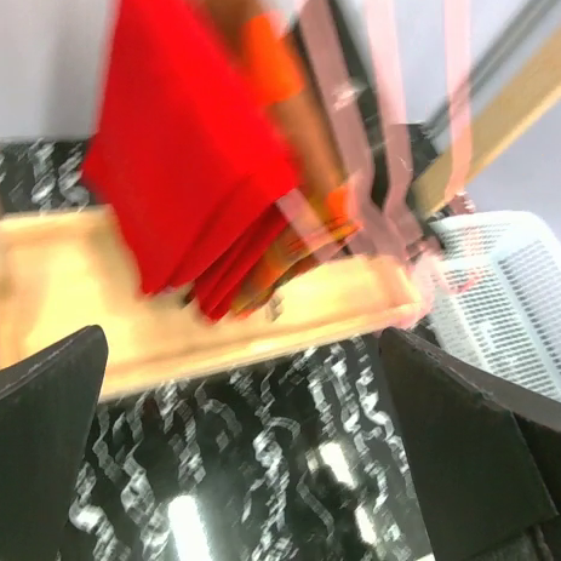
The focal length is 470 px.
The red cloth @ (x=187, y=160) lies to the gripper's left.
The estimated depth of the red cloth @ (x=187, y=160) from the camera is 36.6 cm.
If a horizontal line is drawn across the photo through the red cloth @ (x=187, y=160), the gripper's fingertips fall below it.
